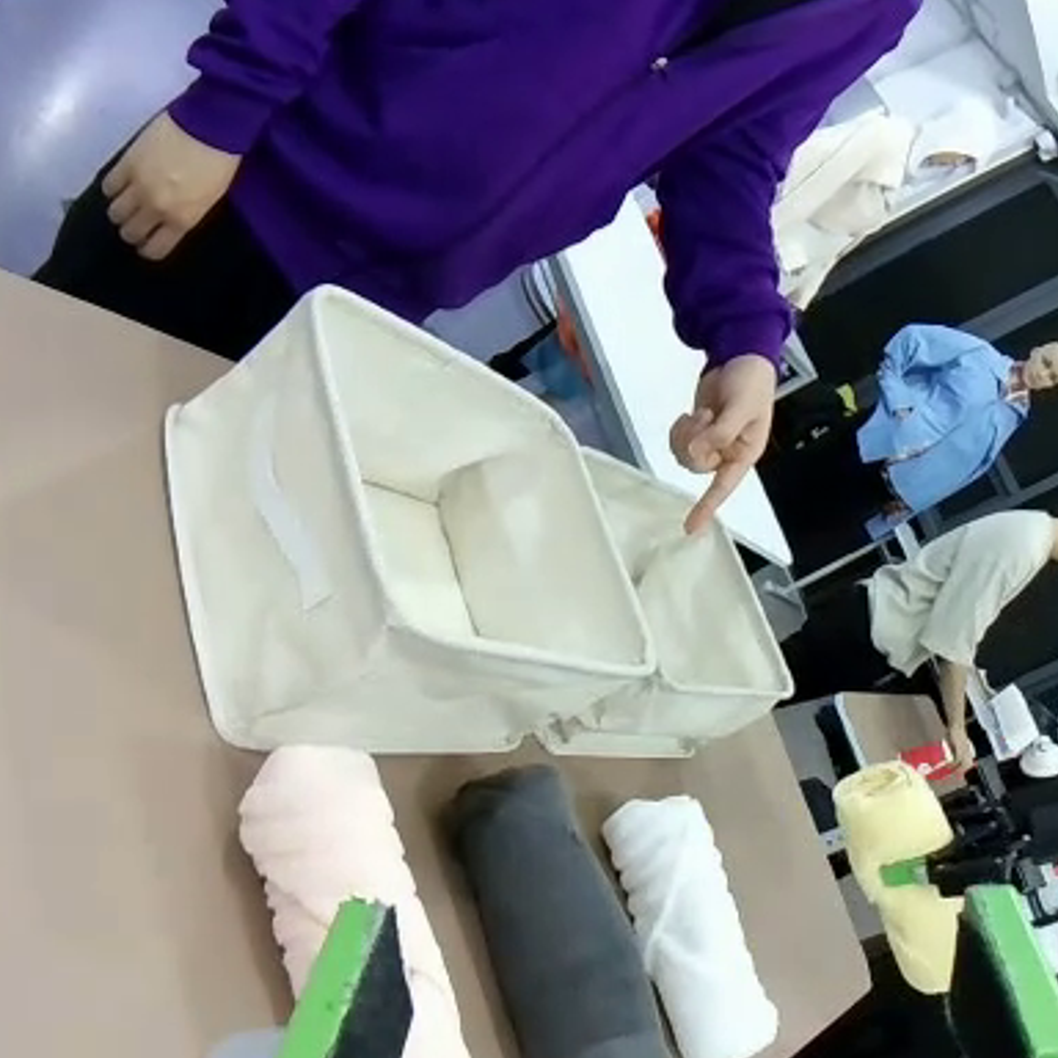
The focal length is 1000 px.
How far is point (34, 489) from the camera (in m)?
0.430
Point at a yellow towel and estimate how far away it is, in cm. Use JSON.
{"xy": [885, 805], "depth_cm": 77.5}
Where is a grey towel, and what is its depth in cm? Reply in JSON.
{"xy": [574, 982], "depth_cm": 55.6}
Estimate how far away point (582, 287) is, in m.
1.415
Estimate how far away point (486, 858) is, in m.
0.583
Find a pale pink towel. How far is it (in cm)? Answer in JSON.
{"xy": [318, 816], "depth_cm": 44.0}
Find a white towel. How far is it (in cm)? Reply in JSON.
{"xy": [720, 1012], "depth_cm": 69.7}
